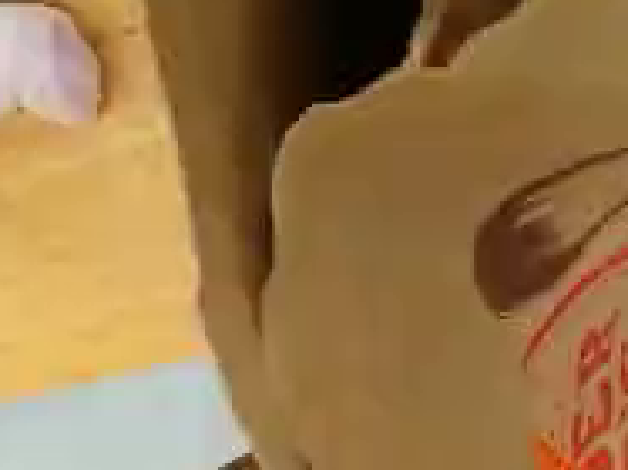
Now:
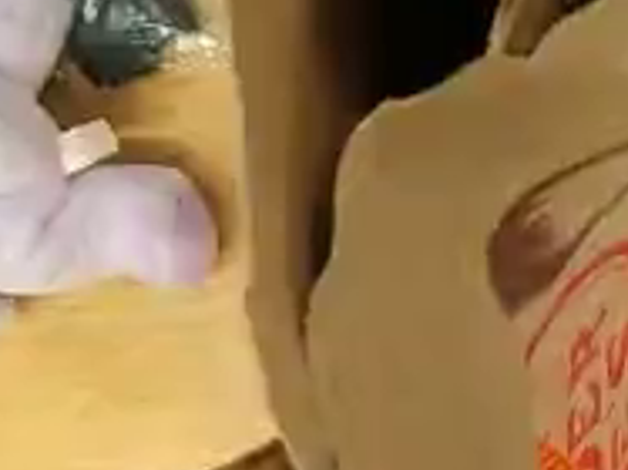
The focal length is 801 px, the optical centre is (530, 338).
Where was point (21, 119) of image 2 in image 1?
out of view
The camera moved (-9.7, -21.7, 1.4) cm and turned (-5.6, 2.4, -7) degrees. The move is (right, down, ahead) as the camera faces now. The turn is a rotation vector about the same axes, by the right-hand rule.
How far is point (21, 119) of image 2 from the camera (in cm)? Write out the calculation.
In image 1: out of view, so can't triangulate
Depth by eye ≈ 43.6 cm
